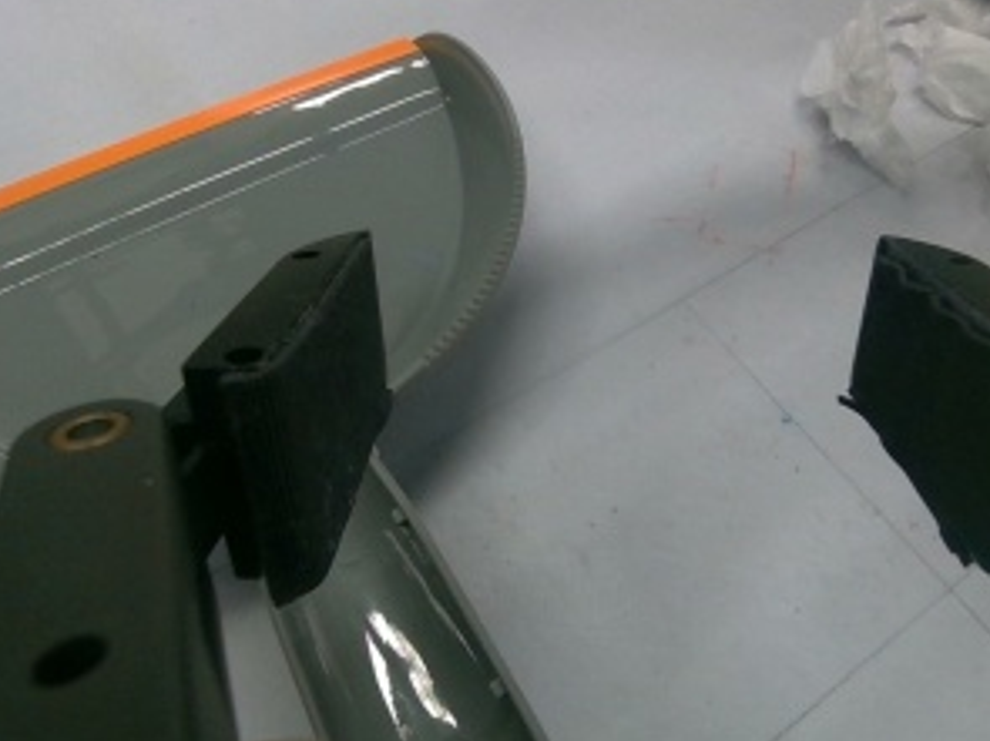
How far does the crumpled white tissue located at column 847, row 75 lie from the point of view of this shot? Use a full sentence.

The crumpled white tissue located at column 847, row 75 has a depth from the camera of 24.1 cm.

